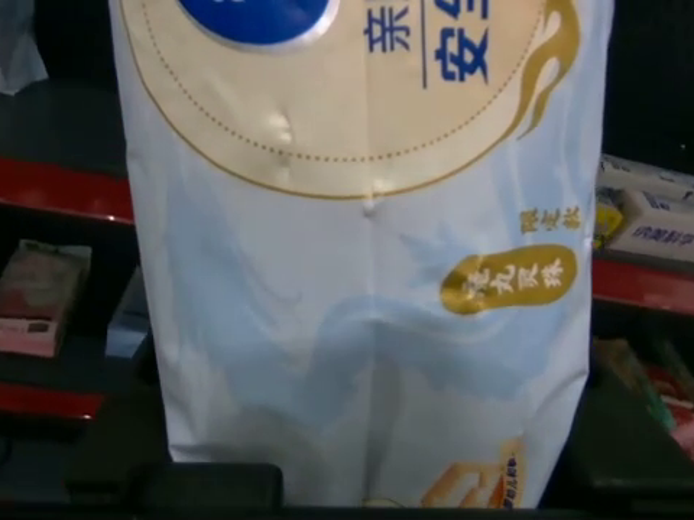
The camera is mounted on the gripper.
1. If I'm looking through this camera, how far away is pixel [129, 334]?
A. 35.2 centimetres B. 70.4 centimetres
B
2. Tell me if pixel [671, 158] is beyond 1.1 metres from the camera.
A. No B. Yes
A
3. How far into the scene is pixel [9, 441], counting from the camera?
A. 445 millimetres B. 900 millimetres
B
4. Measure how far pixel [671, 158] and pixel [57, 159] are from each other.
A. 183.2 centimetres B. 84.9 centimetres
B
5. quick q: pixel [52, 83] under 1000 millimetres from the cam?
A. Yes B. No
A
